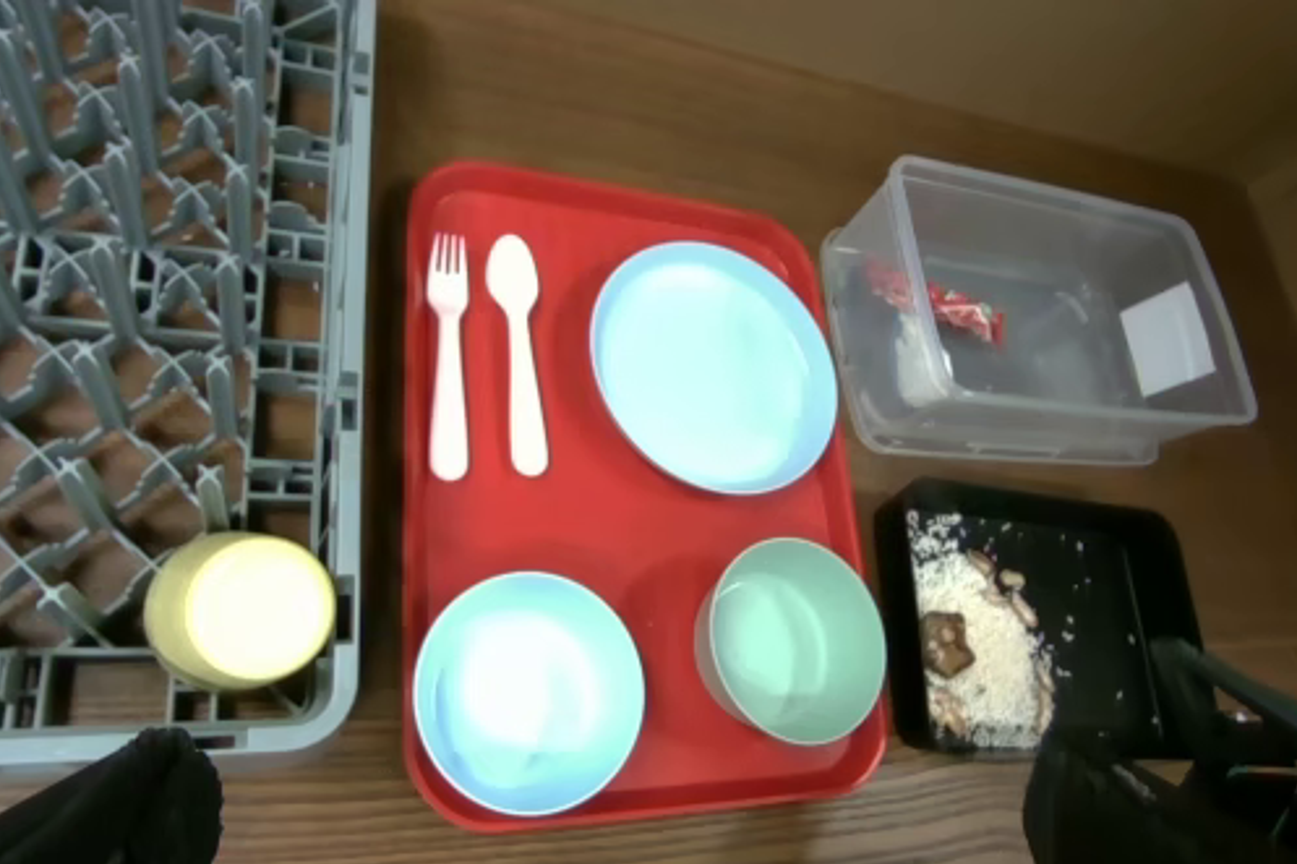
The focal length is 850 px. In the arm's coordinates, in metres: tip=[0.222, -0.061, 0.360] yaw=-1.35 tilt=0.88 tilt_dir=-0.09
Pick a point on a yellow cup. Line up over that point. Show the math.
Yellow cup: pixel (241, 599)
Spot straight below the gripper: (353, 788)
Gap right in the picture ≈ -0.059 m
Gap up in the picture ≈ 0.067 m
Picture right, in the arm's axes = (cos(yaw), sin(yaw)) = (cos(-1.35), sin(-1.35)) = (0.219, -0.976)
Picture up, in the arm's axes = (-sin(yaw), cos(yaw)) = (0.976, 0.219)
Move = gap right × picture right + gap up × picture up = -0.059 × (0.219, -0.976) + 0.067 × (0.976, 0.219) = (0.052, 0.072) m
Target = tip + move = (0.222, -0.061) + (0.052, 0.072) = (0.274, 0.011) m
Distance to move = √(0.052² + 0.072²) = 0.089 m
Lined up to begin with (within 0.02 m)? 0.089 ≥ 0.02, so no
